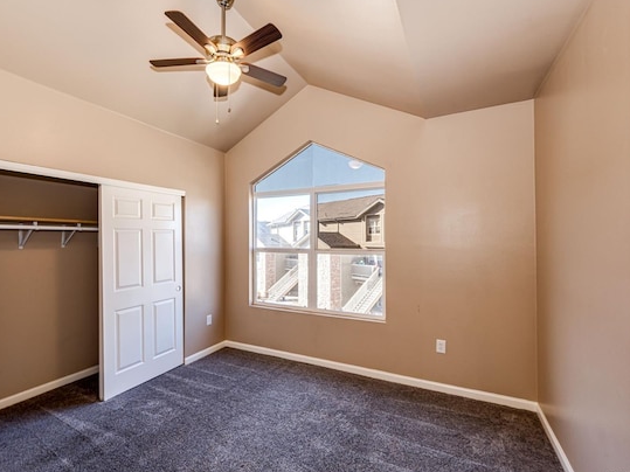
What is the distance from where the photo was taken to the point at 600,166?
1525mm

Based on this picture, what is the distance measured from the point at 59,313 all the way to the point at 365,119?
3727 mm

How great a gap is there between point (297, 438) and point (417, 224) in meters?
2.14

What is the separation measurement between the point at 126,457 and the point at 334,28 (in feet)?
10.8

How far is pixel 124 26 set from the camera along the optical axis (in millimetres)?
2295

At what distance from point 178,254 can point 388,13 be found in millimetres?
3069

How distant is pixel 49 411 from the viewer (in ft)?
8.47

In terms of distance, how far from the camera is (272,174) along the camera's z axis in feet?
13.3

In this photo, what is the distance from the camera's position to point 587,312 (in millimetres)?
1688

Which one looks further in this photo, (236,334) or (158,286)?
(236,334)

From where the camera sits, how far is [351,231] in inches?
139

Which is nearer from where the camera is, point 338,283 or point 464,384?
point 464,384

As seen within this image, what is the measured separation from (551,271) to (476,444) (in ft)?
4.44

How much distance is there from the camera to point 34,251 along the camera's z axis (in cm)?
287

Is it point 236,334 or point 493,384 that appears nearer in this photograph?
point 493,384

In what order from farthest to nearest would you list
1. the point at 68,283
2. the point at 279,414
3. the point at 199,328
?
1. the point at 199,328
2. the point at 68,283
3. the point at 279,414

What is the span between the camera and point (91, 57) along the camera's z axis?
2.39 metres

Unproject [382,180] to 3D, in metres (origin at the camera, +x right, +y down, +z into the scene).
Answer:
(0.71, -0.59, 3.32)

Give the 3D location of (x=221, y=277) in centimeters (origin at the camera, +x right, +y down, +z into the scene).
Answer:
(-126, 56, 415)

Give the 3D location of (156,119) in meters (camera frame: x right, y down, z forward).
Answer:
(-1.66, -1.21, 3.21)

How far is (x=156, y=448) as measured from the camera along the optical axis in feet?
7.13

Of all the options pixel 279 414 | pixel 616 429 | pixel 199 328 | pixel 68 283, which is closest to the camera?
pixel 616 429

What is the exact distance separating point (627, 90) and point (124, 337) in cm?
387
